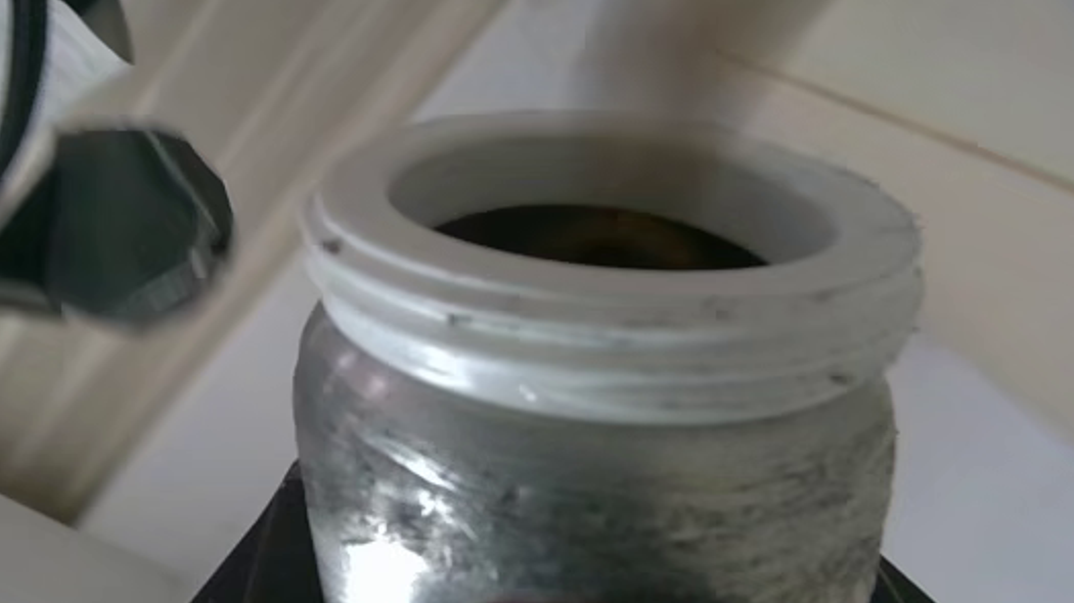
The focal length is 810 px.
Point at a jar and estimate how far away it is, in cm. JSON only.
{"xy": [598, 465], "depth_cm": 5.4}
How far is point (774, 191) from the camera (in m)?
0.065
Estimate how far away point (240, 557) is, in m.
0.074
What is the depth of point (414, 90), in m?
0.760
